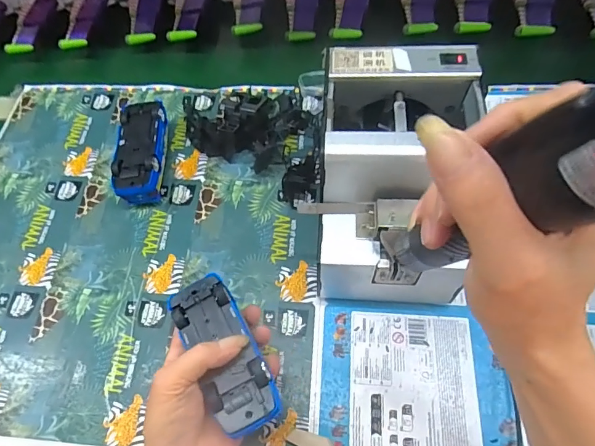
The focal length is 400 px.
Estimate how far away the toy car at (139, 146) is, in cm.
47.1
